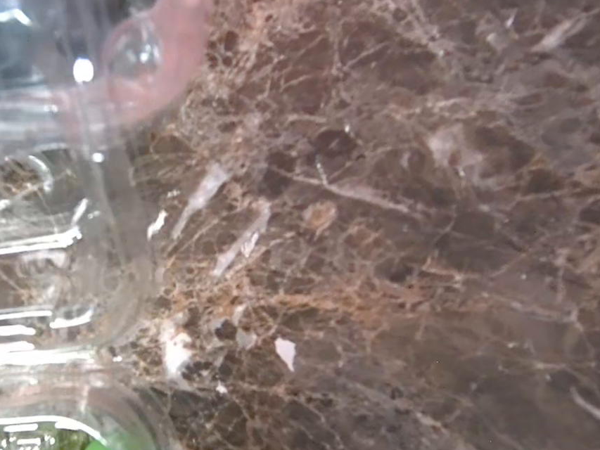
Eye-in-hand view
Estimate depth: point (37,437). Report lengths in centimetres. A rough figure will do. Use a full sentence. Point (37,437) sits 12 centimetres from the camera.
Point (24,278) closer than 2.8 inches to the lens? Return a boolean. false
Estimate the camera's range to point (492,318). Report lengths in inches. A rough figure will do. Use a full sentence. Point (492,318) lies at roughly 6 inches from the camera.
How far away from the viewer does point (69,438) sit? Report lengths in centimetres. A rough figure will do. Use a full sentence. Point (69,438) is at a depth of 12 centimetres.
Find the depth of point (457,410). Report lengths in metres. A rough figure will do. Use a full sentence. Point (457,410) sits 0.14 metres from the camera.
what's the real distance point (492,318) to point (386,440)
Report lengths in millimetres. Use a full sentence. The actual distance between point (492,318) and point (386,440) is close to 41 millimetres.
